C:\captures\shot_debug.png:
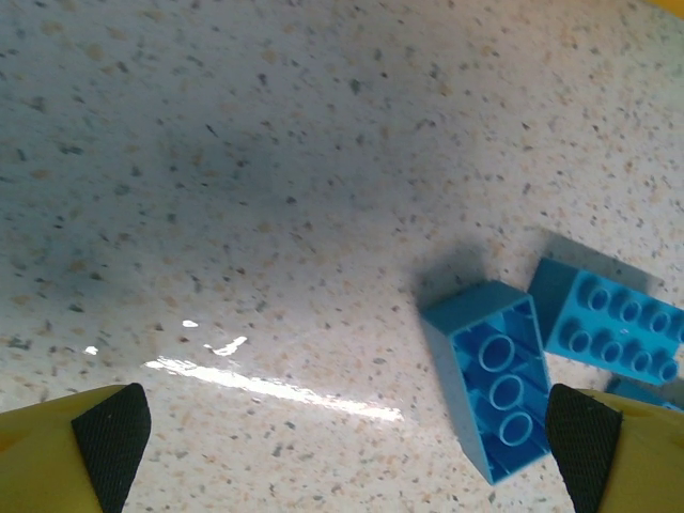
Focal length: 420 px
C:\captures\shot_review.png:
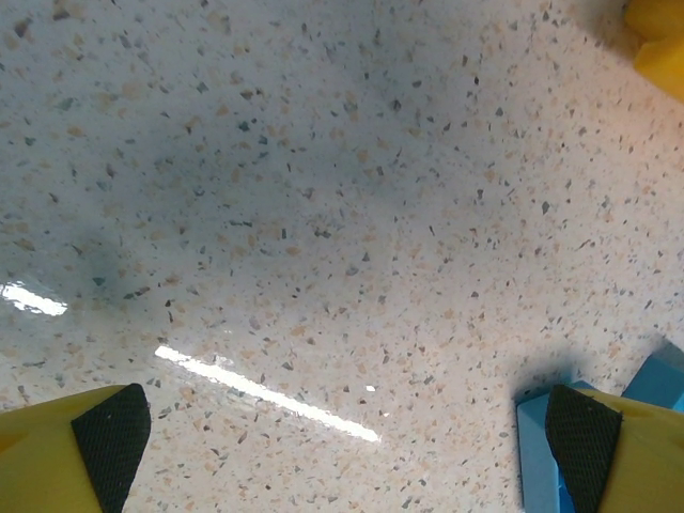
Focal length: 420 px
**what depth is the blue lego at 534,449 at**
approx. 162 mm

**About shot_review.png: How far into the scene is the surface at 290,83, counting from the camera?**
approx. 114 mm

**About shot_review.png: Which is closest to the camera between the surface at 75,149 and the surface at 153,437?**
the surface at 75,149

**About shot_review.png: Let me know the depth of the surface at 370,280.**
approx. 134 mm

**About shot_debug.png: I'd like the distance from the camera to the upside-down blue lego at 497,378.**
approx. 137 mm

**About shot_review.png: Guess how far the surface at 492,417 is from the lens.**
approx. 164 mm

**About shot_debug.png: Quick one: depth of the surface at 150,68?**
approx. 111 mm

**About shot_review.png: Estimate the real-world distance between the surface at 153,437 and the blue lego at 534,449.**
approx. 139 mm

